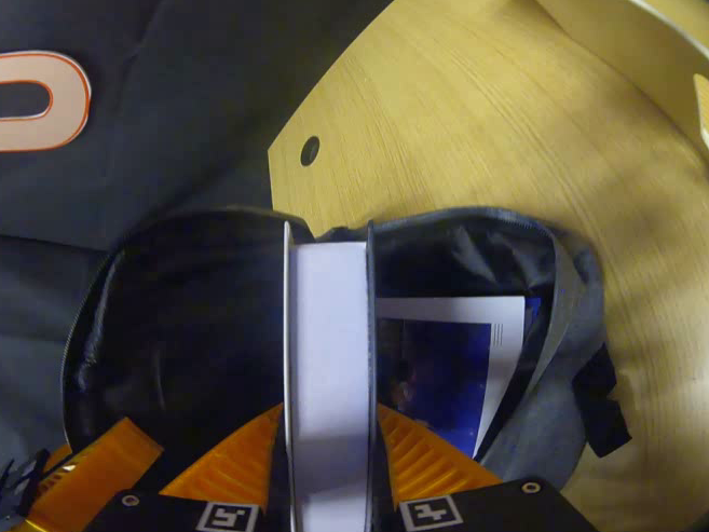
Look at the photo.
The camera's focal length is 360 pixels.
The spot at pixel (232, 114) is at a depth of 22 in.
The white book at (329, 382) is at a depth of 5 in.
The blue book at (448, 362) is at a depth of 10 in.
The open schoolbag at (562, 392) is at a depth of 7 in.
